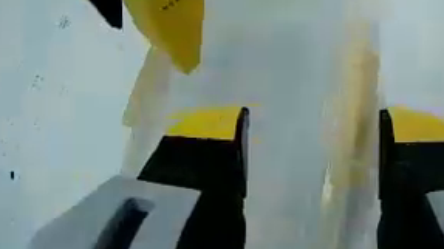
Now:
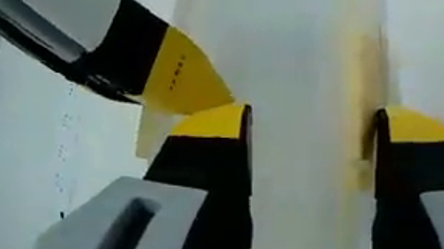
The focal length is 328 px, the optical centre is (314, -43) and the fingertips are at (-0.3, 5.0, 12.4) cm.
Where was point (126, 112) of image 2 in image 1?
[115, 77]
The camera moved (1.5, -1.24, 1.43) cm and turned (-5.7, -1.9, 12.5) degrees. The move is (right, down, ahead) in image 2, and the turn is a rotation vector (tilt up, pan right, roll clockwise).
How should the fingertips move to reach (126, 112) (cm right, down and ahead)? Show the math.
Same point in image 1: (115, 77)
Lens distortion: too large to triangulate
Estimated depth ≈ 24.7 cm
Right of the camera ≈ -17.8 cm
Down from the camera ≈ 14.6 cm
Offset = (right, down, depth) - fingertips = (-17.8, 14.6, 24.7) - (-0.3, 5.0, 12.4) = (-17.5, 9.6, 12.3) cm
Would the fingertips close on that exact spot? no
